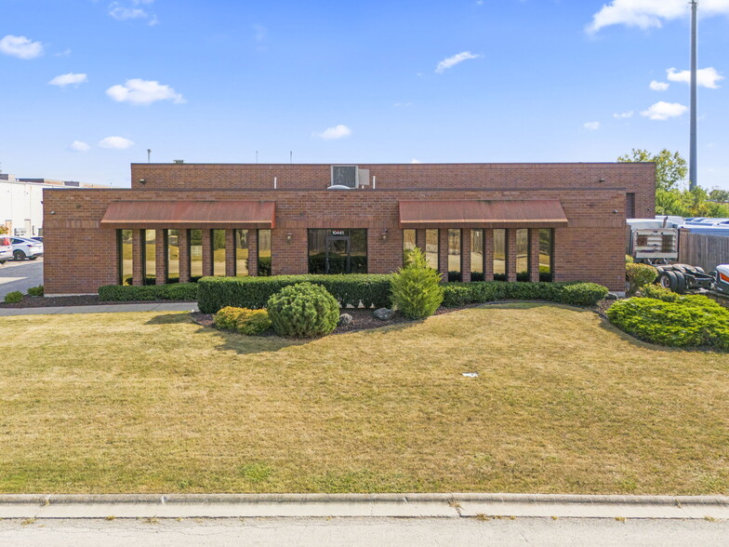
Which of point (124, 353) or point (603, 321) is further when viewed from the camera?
point (603, 321)

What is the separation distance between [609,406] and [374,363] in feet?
14.5

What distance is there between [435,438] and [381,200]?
12734 millimetres

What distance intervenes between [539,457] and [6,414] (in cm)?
801

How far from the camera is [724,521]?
232 inches

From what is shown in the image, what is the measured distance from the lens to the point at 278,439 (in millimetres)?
7730

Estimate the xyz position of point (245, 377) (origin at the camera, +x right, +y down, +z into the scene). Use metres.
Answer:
(-2.25, 1.97, 10.41)

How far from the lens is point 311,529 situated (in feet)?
18.7

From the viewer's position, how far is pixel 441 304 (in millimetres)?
16625

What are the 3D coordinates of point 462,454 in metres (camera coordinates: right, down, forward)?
(1.30, 2.40, 7.26)

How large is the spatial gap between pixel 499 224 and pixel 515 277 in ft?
6.80

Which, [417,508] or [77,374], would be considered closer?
[417,508]

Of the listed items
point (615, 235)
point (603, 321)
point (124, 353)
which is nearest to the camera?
point (124, 353)

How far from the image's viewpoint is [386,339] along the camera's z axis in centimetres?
1296

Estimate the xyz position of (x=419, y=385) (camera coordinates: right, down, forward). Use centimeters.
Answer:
(100, 203, 991)

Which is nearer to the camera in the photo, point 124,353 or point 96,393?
point 96,393

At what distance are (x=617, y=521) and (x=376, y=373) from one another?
5330 millimetres

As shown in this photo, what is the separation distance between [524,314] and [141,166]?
73.0ft

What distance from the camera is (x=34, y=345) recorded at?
12.4 meters

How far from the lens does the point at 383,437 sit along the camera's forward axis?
7.79m

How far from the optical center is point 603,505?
617 cm

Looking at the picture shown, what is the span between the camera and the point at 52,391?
9.59 meters

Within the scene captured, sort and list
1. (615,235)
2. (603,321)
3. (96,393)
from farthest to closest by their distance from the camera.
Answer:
(615,235)
(603,321)
(96,393)
